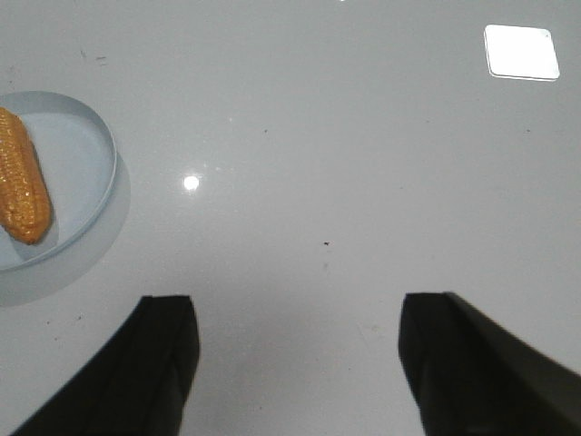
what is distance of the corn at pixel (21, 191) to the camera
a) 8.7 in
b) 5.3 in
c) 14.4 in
c
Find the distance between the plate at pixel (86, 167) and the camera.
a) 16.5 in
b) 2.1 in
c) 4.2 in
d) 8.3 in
a
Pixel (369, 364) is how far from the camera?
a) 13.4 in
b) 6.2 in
a
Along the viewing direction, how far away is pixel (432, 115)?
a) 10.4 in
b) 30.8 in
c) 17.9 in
c
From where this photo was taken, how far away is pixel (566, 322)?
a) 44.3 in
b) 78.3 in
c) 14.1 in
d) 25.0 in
c
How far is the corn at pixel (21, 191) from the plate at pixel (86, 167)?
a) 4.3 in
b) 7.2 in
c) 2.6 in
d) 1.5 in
c
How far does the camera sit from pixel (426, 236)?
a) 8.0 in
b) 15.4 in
b
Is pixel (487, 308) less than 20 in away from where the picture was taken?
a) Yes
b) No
a
